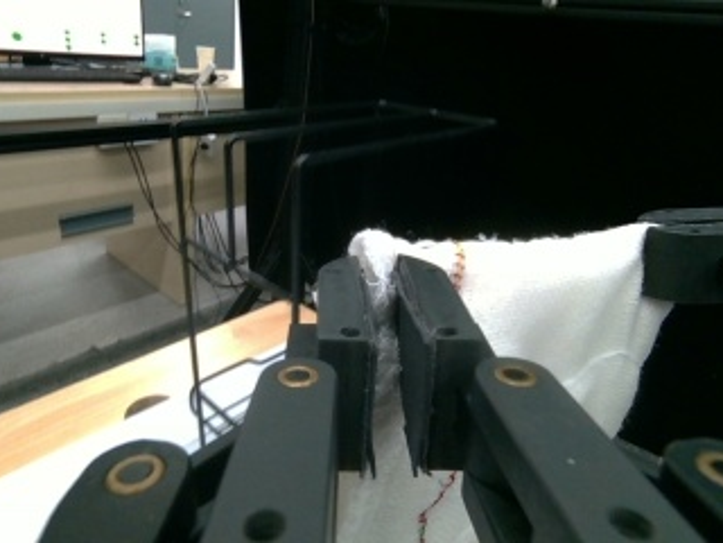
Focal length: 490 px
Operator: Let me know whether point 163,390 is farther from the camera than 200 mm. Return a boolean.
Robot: True
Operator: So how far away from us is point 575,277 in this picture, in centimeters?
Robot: Its depth is about 13.6 cm.
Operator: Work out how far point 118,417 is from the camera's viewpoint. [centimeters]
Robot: Point 118,417 sits about 43.6 cm away.
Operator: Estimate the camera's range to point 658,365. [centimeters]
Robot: About 116.0 cm.
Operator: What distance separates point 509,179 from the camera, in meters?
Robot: Roughly 1.181 m.
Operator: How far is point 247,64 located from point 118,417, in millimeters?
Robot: I'd say 1087 mm.
